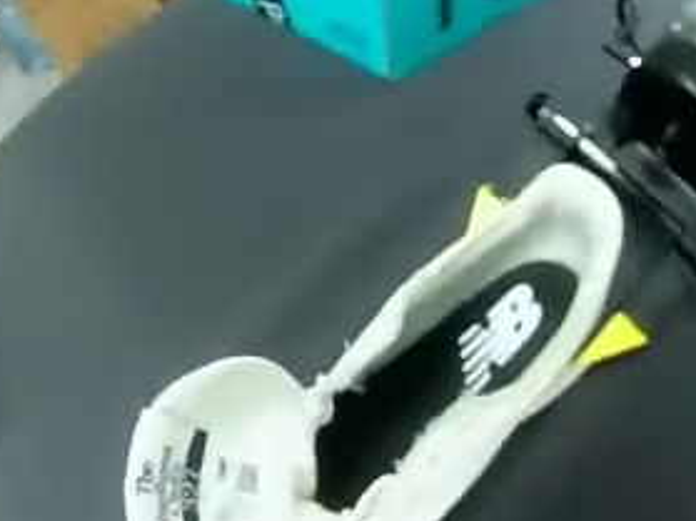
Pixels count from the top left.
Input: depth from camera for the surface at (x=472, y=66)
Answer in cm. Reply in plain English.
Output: From the lens, the surface at (x=472, y=66) is about 40.1 centimetres away.
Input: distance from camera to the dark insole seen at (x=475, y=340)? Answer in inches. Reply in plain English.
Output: In camera coordinates, the dark insole seen at (x=475, y=340) has a depth of 10.1 inches.
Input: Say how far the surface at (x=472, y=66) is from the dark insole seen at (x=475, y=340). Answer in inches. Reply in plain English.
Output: Taking depth into account, the surface at (x=472, y=66) and the dark insole seen at (x=475, y=340) are 9.8 inches apart.
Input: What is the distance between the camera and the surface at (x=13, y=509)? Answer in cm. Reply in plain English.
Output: The range from the camera to the surface at (x=13, y=509) is 27.9 centimetres.
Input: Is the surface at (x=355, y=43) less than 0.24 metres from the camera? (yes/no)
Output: no
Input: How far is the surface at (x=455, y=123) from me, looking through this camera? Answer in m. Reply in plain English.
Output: From the lens, the surface at (x=455, y=123) is about 0.372 metres away.
